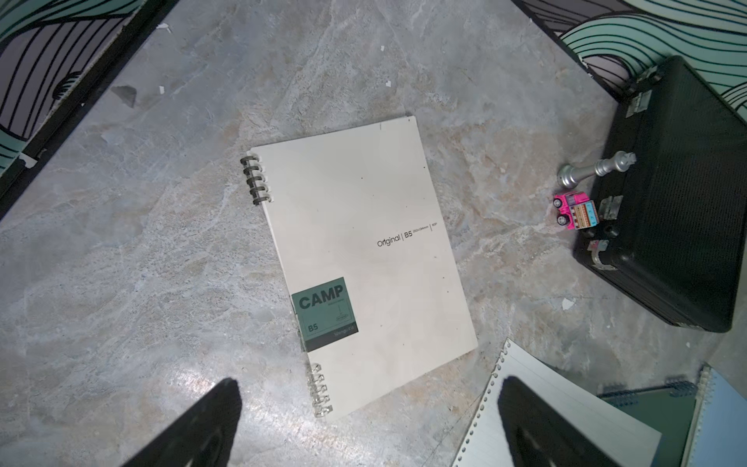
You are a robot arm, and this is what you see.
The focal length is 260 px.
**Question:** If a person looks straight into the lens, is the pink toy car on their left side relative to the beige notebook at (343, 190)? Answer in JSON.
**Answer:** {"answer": "yes"}

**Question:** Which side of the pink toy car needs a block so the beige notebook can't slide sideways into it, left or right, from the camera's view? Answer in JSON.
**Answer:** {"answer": "left"}

